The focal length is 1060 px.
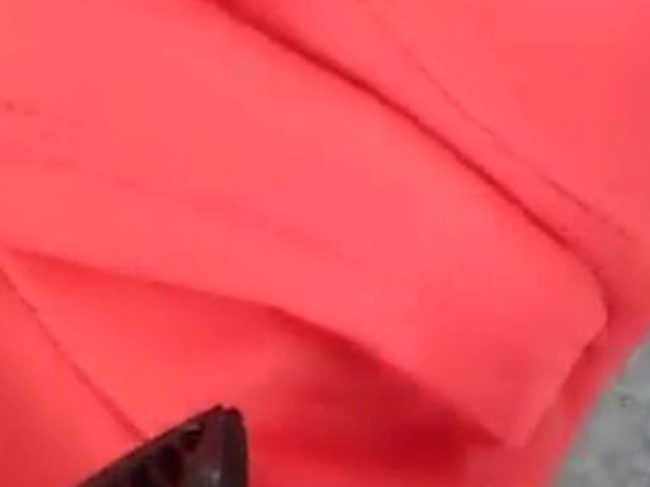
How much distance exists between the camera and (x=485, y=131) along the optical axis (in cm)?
15.9

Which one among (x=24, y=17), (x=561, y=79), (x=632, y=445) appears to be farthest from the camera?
(x=632, y=445)

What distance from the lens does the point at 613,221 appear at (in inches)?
6.52

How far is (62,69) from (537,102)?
6.9 cm

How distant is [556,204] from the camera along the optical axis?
0.162 meters

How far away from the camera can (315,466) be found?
15.6 centimetres

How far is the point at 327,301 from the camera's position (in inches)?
5.91

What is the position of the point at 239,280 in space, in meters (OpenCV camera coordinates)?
(-0.012, 0.005, 0.149)

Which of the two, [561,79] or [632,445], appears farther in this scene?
[632,445]

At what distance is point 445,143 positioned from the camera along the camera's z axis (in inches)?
6.23

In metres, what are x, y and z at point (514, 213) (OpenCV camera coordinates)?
(0.028, -0.004, 0.160)

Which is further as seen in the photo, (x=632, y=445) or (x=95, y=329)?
(x=632, y=445)

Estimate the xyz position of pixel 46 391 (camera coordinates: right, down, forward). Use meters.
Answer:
(-0.039, 0.021, 0.148)

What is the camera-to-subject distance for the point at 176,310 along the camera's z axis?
15.0 cm

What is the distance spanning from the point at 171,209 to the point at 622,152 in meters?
0.070

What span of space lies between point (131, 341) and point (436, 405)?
46 millimetres

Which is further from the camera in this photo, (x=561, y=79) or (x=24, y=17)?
(x=561, y=79)

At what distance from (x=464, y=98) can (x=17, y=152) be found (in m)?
0.064

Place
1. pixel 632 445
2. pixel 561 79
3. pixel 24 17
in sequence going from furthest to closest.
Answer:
pixel 632 445
pixel 561 79
pixel 24 17

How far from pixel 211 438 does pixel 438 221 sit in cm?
4.9

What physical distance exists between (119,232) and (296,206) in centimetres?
2.4

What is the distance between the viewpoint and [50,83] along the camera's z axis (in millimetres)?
139

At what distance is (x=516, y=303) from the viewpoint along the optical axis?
15.9 centimetres
